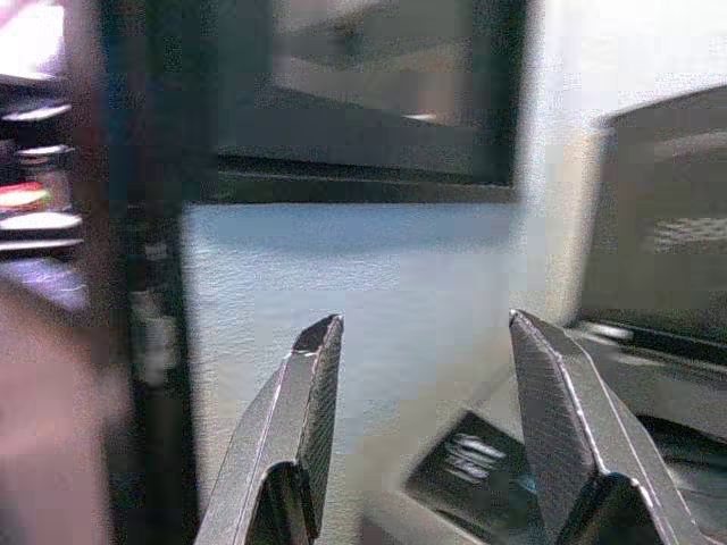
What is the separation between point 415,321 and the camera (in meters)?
0.657

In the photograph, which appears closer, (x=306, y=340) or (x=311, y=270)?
(x=306, y=340)

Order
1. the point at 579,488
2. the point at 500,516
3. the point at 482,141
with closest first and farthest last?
the point at 579,488, the point at 500,516, the point at 482,141

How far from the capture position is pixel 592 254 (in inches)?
23.65

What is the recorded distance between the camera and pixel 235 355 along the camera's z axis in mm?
436

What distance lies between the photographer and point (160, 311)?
381 mm

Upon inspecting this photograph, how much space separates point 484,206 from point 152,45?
564 millimetres

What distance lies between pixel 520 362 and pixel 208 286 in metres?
0.350

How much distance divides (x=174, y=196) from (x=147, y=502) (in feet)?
0.929

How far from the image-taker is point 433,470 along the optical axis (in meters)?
0.361

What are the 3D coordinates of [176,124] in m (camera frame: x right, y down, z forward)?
(-0.153, -0.118, 0.369)

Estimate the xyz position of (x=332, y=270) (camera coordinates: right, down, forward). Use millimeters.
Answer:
(-39, -1, 516)

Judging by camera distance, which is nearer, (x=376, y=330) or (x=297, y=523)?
(x=297, y=523)

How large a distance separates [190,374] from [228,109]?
0.236m

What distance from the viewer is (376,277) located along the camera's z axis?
22.69 inches

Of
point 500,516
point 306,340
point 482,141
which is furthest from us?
point 482,141

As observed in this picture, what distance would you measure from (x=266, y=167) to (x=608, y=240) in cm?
43.3

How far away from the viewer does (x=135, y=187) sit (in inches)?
14.18

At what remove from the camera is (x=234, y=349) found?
1.427ft

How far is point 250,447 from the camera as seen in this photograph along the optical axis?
0.071m

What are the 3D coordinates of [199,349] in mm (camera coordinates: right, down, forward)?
(-149, 69, 409)

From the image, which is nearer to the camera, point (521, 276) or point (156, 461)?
point (156, 461)
